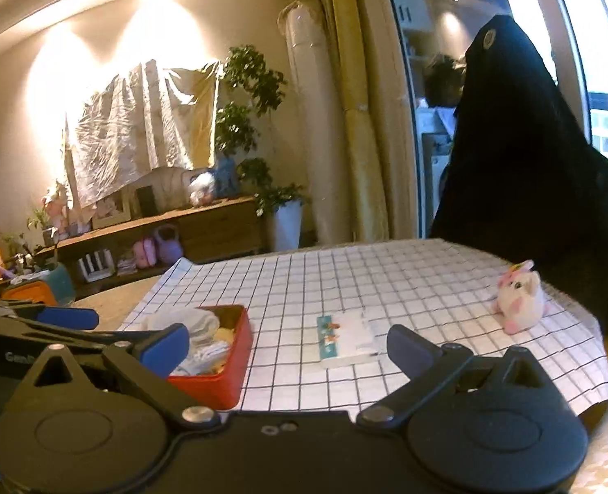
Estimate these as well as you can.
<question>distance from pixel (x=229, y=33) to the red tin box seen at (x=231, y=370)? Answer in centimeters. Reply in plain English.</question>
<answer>A straight line from pixel (x=229, y=33) to the red tin box seen at (x=231, y=370) would be 203.9 centimeters long.</answer>
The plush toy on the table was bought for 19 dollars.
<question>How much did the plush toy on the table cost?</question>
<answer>19 dollars</answer>
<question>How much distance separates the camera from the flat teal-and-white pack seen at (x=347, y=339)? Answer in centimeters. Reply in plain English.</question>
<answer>The flat teal-and-white pack seen at (x=347, y=339) sits 41.9 centimeters from the camera.</answer>
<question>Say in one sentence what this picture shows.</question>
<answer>A robot gripper faces a cloth-covered table with a few household items on it in a furnished room.</answer>
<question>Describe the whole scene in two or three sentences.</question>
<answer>Black gripper parts fill the foreground in front of a table covered with a white cloth with dark grid lines, which holds a red bin of fabric, a small pale box-like item and a plush toy. Behind it are a wooden cabinet with assorted items, a leafy plant, a shiny sheet hung on the wall and long curtains. A large black draped covering stands on the right near a window.</answer>
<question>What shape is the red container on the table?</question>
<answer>It is a rectangular, open-topped box with rounded corners.</answer>
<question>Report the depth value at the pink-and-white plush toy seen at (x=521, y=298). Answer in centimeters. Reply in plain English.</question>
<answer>Looking through the camera, the pink-and-white plush toy seen at (x=521, y=298) is about 35.6 centimeters away.</answer>
